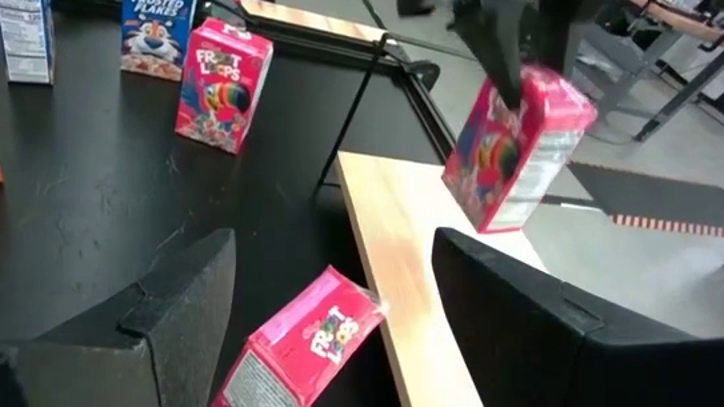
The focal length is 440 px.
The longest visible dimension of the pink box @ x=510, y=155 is fourteen centimetres.
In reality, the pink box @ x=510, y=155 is eight centimetres wide.
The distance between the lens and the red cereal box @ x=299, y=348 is twenty-one centimetres.
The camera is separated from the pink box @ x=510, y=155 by thirty-three centimetres.
